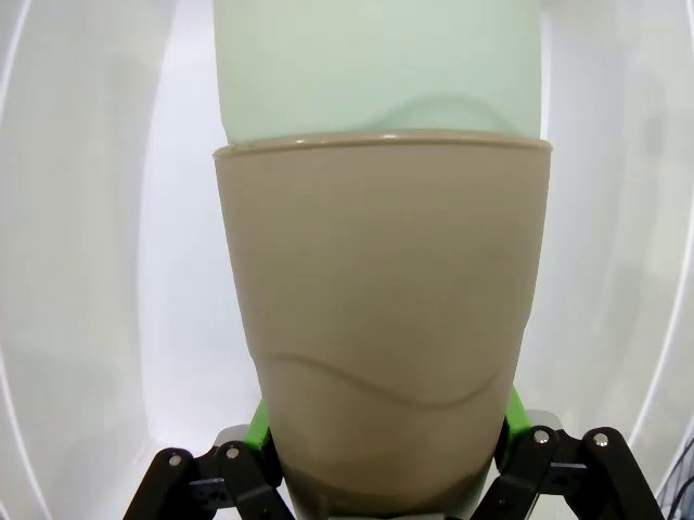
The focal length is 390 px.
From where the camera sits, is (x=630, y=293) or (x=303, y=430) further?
(x=630, y=293)

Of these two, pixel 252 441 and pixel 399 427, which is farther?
pixel 252 441

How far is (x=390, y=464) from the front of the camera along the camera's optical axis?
8.3 centimetres

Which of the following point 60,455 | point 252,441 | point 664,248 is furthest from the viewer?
point 664,248

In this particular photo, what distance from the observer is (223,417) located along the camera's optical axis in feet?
1.03

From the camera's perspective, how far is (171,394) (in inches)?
12.40

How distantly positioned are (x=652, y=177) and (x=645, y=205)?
0.03m

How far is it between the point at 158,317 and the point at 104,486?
0.616ft

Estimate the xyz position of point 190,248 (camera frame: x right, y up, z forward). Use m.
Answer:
(-0.144, 0.028, 0.323)

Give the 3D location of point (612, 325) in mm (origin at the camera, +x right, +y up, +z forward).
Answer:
(252, -44, 326)

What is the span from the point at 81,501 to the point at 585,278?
56.1cm

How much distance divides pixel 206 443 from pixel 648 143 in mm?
526

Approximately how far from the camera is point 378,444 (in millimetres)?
81

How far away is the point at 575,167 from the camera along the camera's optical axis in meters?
0.35

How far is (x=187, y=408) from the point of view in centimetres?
31.3

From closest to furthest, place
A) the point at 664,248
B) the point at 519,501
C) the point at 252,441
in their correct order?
the point at 519,501 → the point at 252,441 → the point at 664,248

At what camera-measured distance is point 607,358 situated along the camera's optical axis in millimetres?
321

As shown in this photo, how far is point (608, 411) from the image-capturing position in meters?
0.31

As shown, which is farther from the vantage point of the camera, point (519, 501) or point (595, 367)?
point (595, 367)

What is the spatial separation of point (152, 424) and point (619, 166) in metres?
0.53

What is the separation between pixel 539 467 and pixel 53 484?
1.519 ft

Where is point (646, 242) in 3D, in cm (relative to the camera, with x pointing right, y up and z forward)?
(30.6, 4.0, 33.1)

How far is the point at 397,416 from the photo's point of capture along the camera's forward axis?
0.08 m
